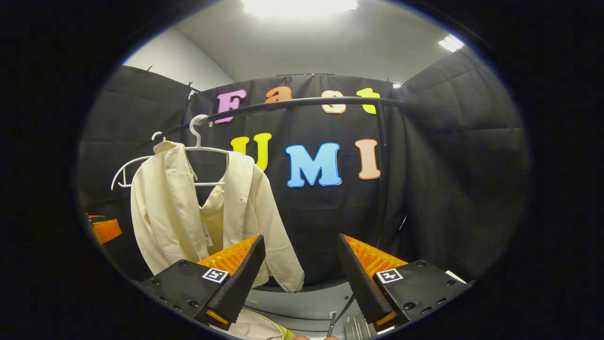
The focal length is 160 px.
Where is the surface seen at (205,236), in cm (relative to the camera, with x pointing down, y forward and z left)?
(18.7, 30.6, 25.6)

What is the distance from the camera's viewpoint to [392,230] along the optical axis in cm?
99.4

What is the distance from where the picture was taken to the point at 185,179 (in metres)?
0.249

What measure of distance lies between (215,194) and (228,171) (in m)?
0.085

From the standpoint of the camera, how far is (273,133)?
96.5cm

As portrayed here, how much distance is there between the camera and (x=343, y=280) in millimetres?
1085

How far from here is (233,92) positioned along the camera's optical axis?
98.3 cm

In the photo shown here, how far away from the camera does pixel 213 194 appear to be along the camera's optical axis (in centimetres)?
33.4

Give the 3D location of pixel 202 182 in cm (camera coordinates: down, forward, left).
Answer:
(7.5, 94.7, 75.4)

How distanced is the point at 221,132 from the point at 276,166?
0.533 m

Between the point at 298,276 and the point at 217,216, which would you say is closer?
the point at 217,216

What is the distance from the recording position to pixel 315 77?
1004mm

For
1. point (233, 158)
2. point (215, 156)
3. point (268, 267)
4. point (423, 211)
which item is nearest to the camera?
point (233, 158)

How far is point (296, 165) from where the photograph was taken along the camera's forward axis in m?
0.947

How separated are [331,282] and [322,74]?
7.032 feet

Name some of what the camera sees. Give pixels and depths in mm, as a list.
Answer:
- shirt (184,217): 231 mm

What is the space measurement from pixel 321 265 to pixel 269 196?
0.956 metres

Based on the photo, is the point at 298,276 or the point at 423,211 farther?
the point at 423,211
